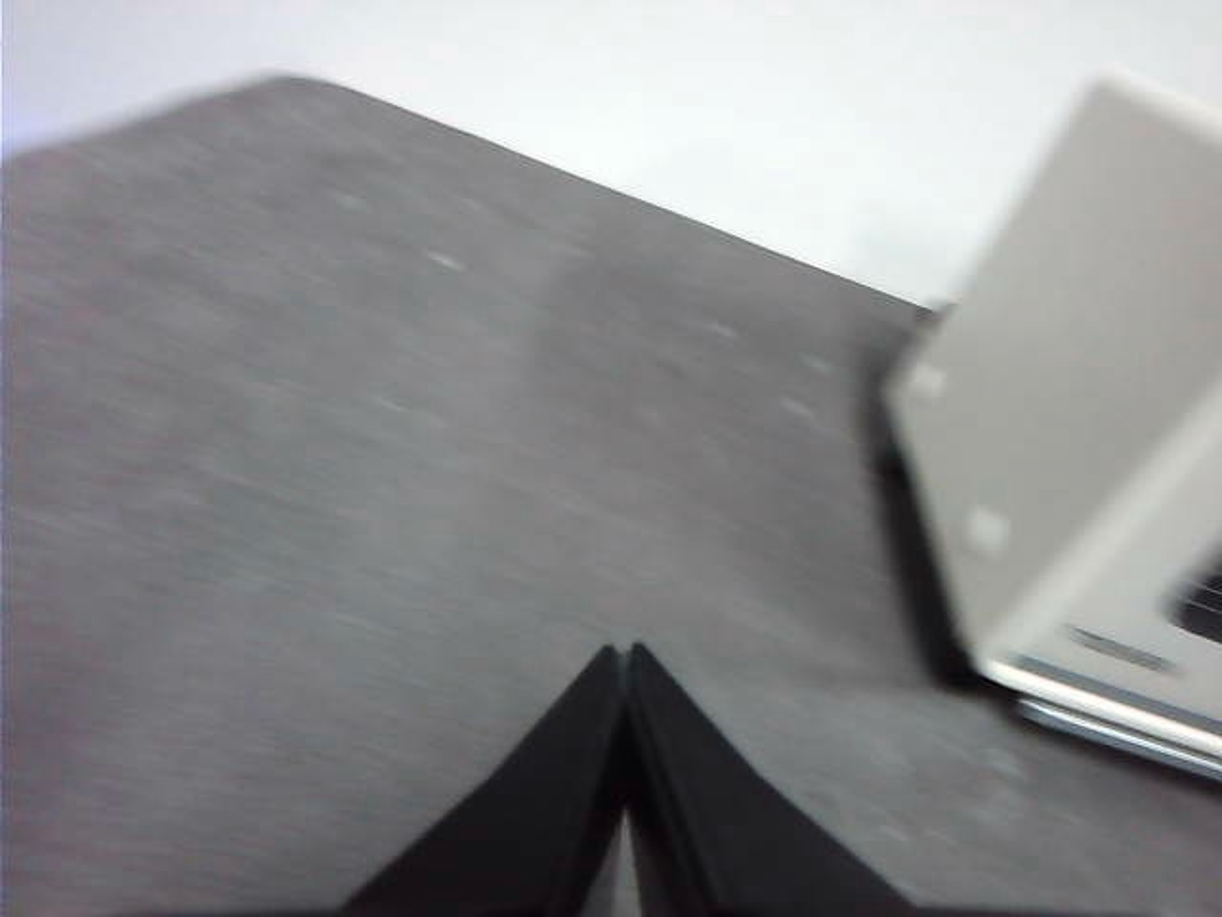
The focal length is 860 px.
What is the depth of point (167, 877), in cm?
19.2
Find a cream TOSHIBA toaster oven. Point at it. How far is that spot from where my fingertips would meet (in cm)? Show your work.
Where the fingertips would meet: pixel (632, 668), depth ≈ 12.3 cm
Cream TOSHIBA toaster oven: pixel (1054, 409), depth ≈ 30.4 cm
Ahead = object depth − fingertip depth = 30.4 − 12.3 = 18.1 cm
Right of the fingertips ≈ 14.9 cm
Down from the fingertips ≈ -4.7 cm
Distance = √(ahead² + right² + down²) = √(18.1² + 14.9² + (-4.7)²) = 23.9 cm
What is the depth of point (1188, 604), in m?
0.280
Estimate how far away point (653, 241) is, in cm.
62.8
